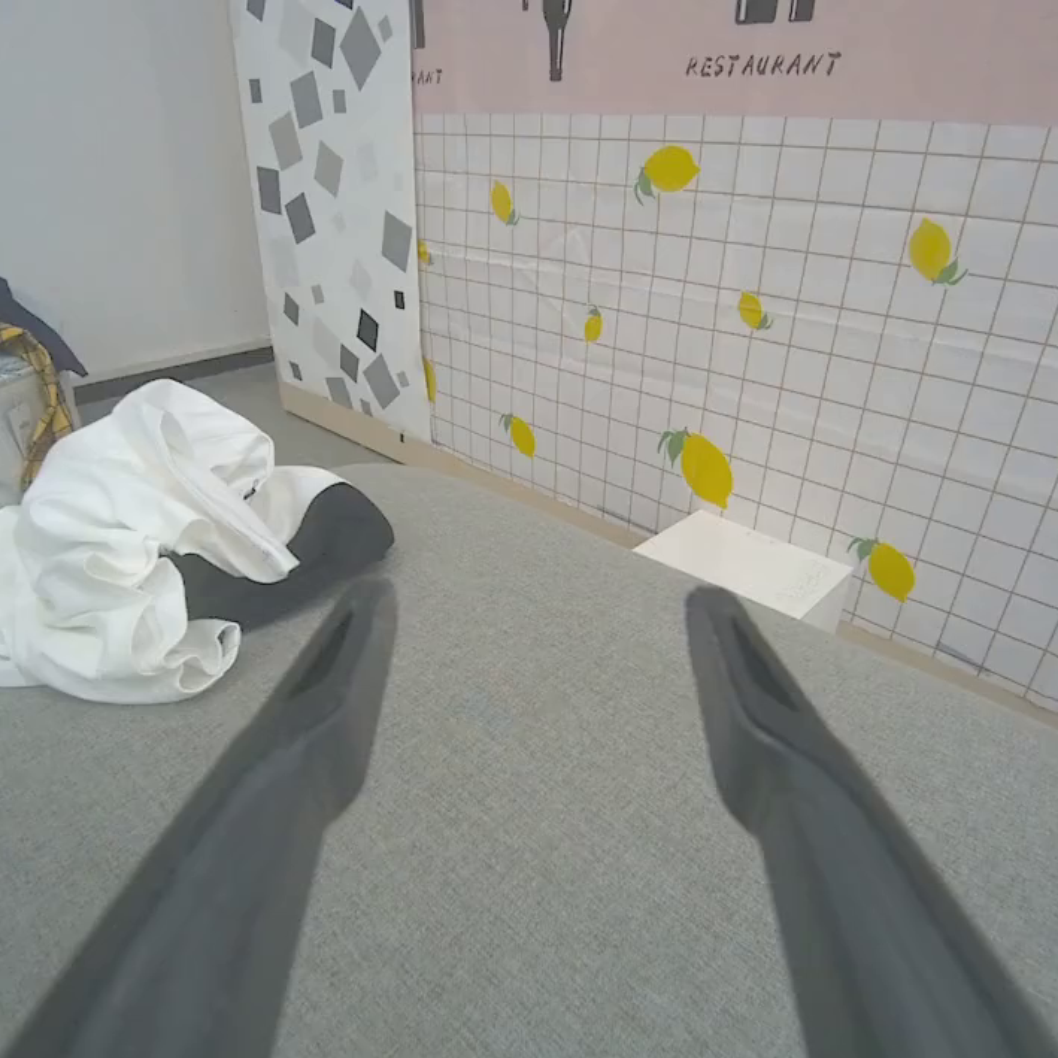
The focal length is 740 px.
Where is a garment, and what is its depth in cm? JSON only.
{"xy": [164, 482], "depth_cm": 34.9}
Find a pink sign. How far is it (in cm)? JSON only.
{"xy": [1040, 61], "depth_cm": 56.6}
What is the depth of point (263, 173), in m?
1.38
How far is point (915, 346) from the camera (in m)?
0.71
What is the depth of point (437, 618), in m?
0.38
